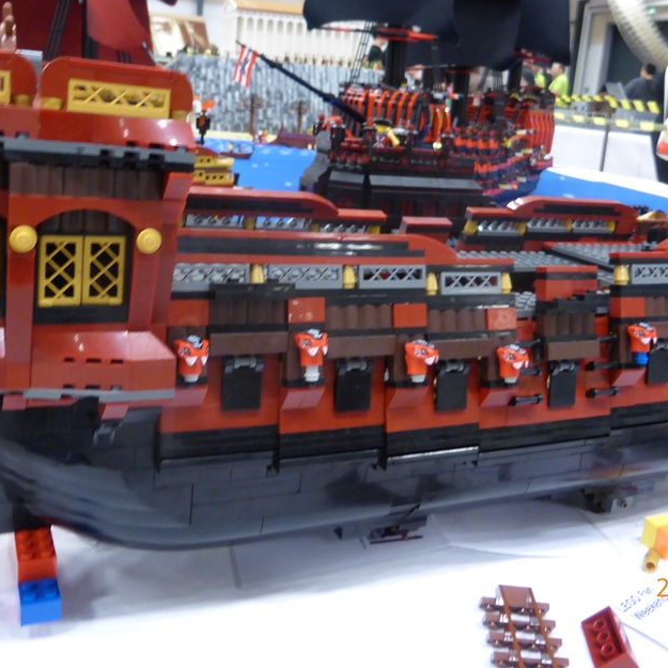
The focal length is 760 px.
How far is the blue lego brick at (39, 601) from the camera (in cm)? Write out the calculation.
Edges: (39, 579), (39, 624)
Real size ≈ 1.9 cm
Apparent size = 624 - 579 = 45 px
Distance from the camera = focal length · real size / apparent size = 760 · 1.9 / 45 = 32.1 cm
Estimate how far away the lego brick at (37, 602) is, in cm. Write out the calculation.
Edges: (39, 579), (39, 624)
Real size ≈ 1.9 cm
Apparent size = 624 - 579 = 45 px
Distance from the camera = focal length · real size / apparent size = 760 · 1.9 / 45 = 32.1 cm
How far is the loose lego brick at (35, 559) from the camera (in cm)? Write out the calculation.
Edges: (36, 528), (35, 581)
Real size ≈ 2.4 cm
Apparent size = √((36 - 35)² + (581 - 528)²) = 53 px
Distance from the camera = focal length · real size / apparent size = 760 · 2.4 / 53 = 34.4 cm
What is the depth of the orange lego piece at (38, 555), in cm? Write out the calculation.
Edges: (36, 528), (36, 581)
Real size ≈ 2.4 cm
Apparent size = 581 - 528 = 53 px
Distance from the camera = focal length · real size / apparent size = 760 · 2.4 / 53 = 34.4 cm
